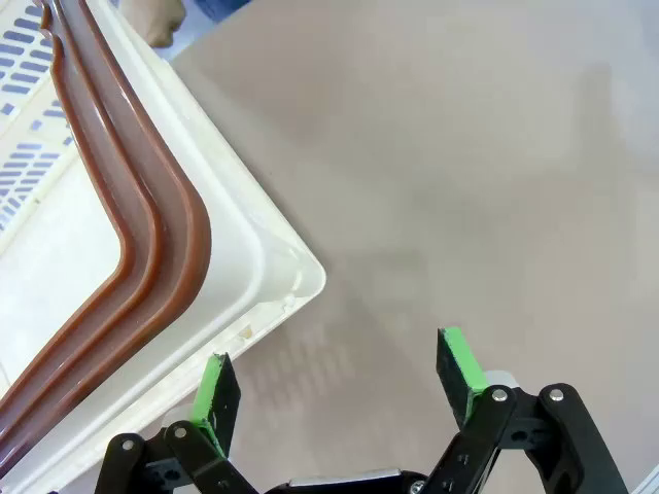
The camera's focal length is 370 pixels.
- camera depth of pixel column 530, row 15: 26.4 centimeters
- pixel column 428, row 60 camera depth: 27.1 centimeters
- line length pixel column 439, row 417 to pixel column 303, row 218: 17.6 centimeters
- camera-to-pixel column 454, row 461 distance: 7.4 centimeters
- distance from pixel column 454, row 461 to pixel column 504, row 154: 24.4 centimeters
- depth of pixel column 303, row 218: 27.1 centimeters
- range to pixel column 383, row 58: 27.6 centimeters
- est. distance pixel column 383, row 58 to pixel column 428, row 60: 3.7 centimeters
